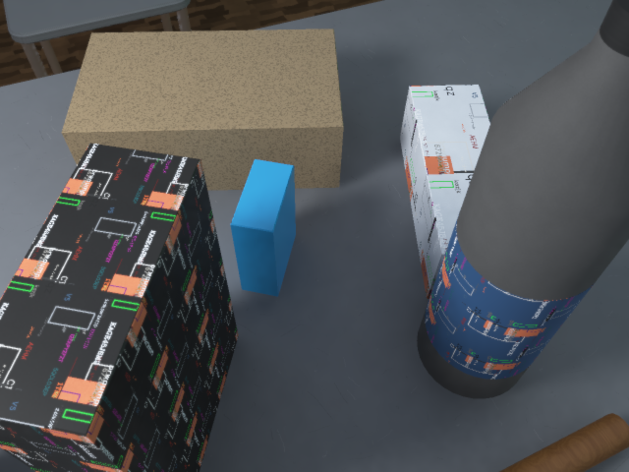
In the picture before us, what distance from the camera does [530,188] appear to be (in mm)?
271

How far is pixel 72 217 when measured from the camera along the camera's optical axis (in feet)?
0.931

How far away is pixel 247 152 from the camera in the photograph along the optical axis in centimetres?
53.1

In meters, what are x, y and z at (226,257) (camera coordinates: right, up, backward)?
(-0.080, -0.019, -0.527)

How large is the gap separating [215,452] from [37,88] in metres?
0.468

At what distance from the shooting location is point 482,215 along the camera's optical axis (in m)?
0.311

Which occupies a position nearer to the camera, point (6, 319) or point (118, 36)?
point (6, 319)

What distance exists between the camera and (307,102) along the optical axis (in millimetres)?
526

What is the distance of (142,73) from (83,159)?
0.884ft

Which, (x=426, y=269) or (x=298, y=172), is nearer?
(x=426, y=269)

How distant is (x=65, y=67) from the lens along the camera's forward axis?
78.41 inches

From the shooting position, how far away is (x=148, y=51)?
0.566 metres

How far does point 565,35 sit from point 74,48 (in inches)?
71.43

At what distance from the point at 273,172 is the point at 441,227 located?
0.459 feet

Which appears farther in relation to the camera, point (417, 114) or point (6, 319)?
point (417, 114)

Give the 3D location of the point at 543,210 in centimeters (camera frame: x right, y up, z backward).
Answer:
(10.7, 1.2, -27.3)

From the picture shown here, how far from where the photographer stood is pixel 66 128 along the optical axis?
50.3 cm
